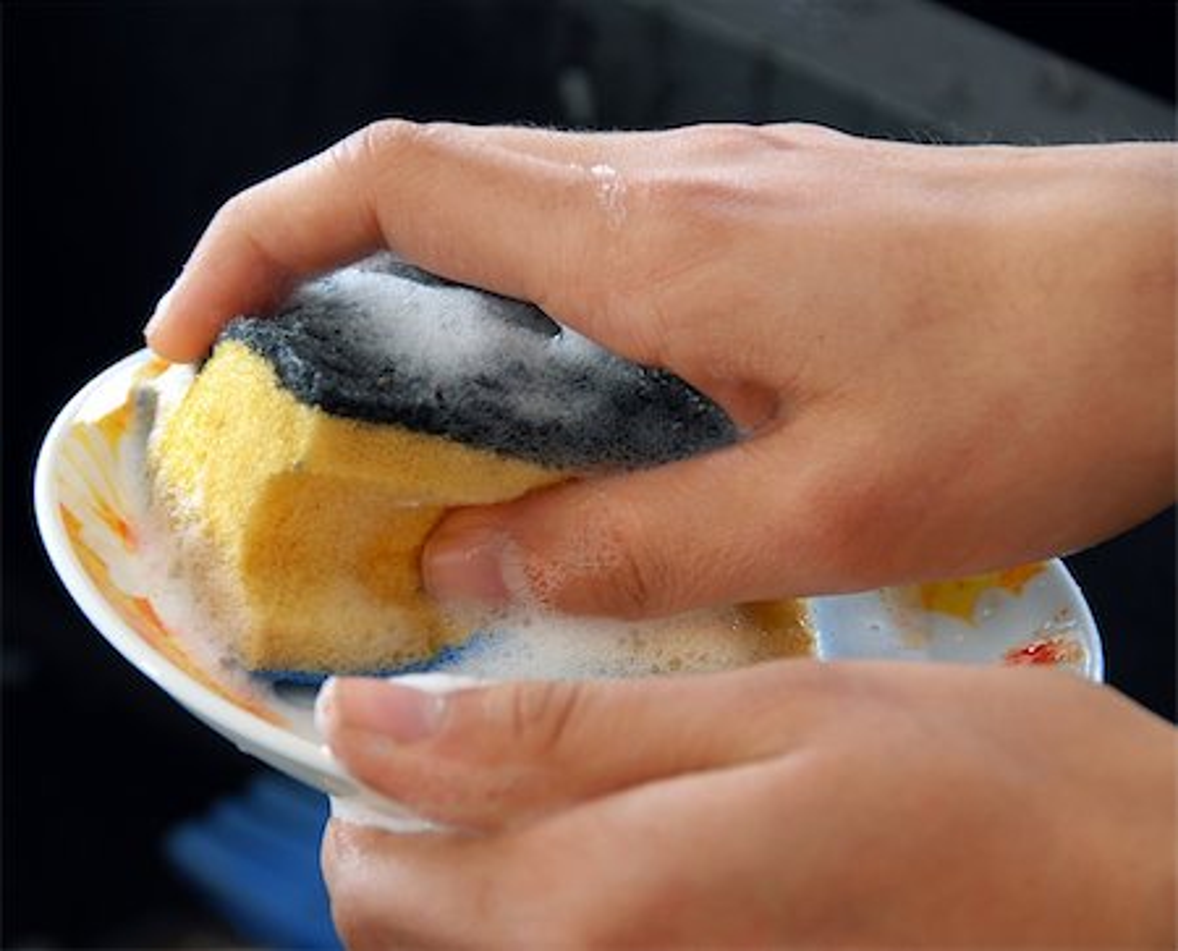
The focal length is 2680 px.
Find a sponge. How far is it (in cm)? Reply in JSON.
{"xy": [386, 451], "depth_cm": 40.3}
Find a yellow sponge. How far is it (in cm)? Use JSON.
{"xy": [318, 514], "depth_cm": 40.5}
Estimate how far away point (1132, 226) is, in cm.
42.2
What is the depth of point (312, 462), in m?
0.40
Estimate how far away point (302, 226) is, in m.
0.43
